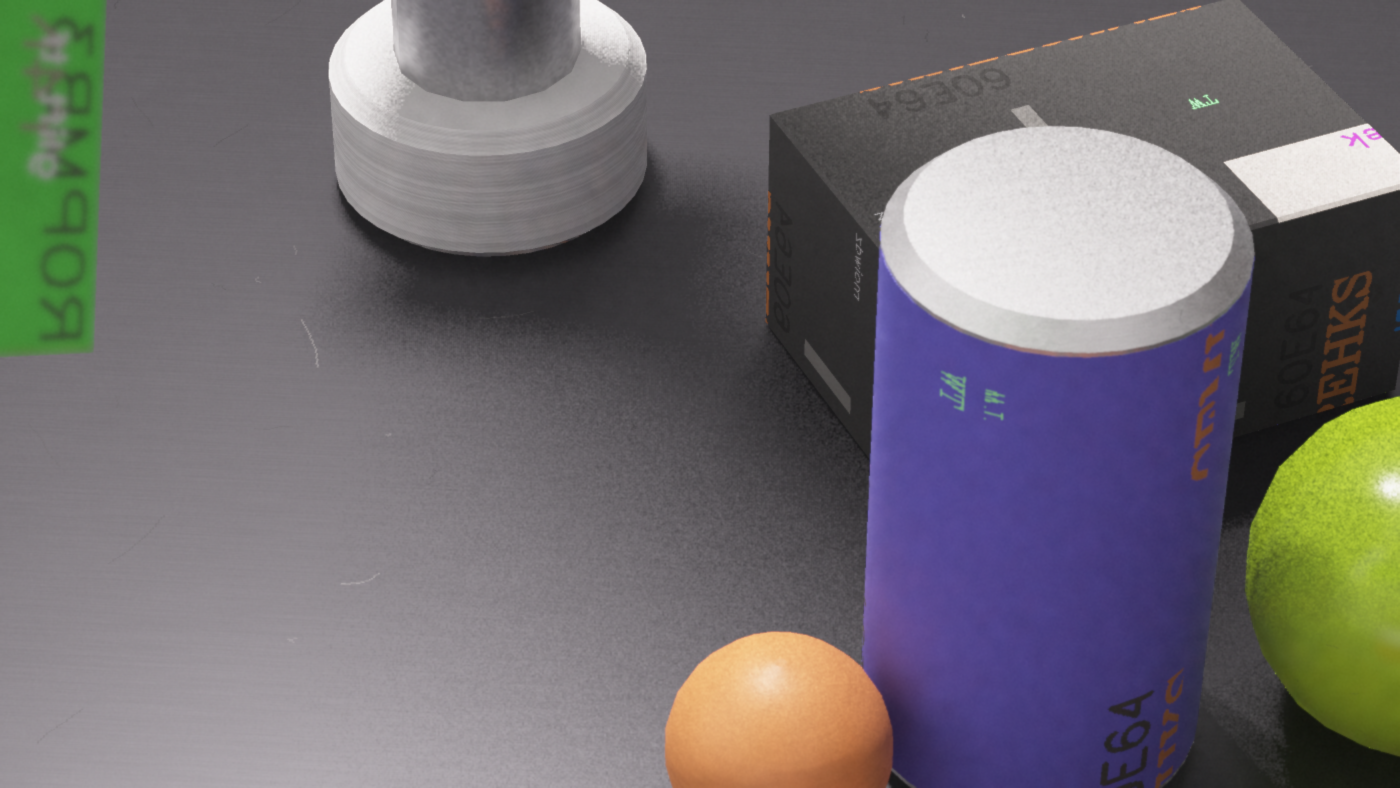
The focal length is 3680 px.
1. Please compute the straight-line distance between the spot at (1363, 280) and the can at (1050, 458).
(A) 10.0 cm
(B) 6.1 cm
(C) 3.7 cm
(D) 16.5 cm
D
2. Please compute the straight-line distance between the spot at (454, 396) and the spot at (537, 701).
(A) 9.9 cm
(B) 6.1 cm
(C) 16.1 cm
A
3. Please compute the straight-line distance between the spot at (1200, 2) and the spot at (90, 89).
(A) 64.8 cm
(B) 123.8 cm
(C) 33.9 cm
A
